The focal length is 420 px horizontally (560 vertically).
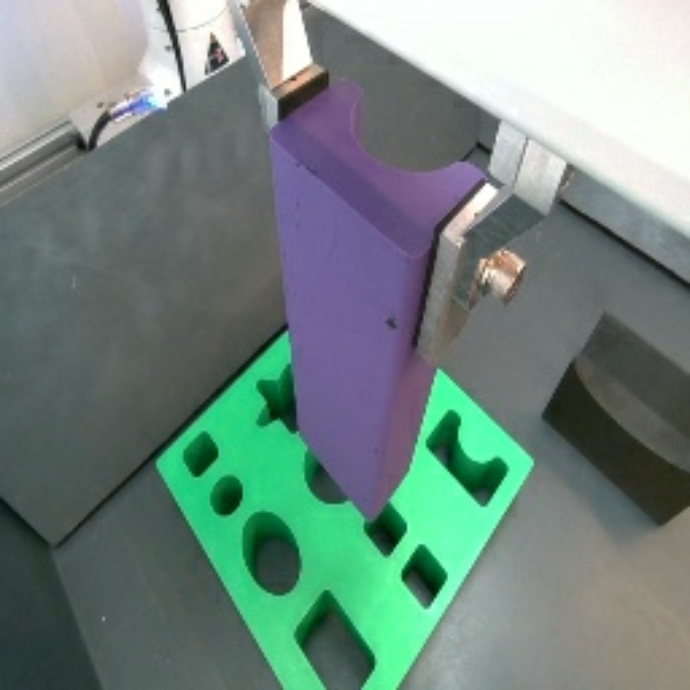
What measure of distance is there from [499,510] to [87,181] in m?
0.379

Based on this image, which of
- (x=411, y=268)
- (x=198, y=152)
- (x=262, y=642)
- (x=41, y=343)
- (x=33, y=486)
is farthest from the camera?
(x=198, y=152)

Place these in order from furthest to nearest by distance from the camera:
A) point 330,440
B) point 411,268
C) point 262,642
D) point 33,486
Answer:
point 33,486
point 262,642
point 330,440
point 411,268

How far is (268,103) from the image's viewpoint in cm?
13.8

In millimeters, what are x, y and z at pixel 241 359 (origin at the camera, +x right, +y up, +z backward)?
(-106, -10, -468)

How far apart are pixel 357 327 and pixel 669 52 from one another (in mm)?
101

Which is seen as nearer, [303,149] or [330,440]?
[303,149]

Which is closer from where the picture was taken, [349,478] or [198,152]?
[349,478]

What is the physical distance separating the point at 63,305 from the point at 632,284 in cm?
58.8

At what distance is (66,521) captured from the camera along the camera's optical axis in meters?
0.375

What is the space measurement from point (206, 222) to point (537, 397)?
0.362 metres

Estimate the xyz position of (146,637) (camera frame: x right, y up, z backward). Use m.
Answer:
(-0.157, -0.179, -0.345)

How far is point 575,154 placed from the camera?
68mm

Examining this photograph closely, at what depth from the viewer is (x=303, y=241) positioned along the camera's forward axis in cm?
14.9

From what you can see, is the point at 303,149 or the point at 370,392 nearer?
the point at 303,149

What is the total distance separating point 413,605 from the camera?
303 millimetres

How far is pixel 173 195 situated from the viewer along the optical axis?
1.302 ft

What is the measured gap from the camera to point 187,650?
1.114ft

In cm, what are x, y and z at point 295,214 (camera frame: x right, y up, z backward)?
(-1.4, 3.4, -14.5)

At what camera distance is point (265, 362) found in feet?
1.320

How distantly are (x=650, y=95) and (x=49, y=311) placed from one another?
1.222 ft

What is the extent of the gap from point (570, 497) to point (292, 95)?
372 mm

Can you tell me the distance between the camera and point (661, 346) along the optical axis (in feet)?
1.486
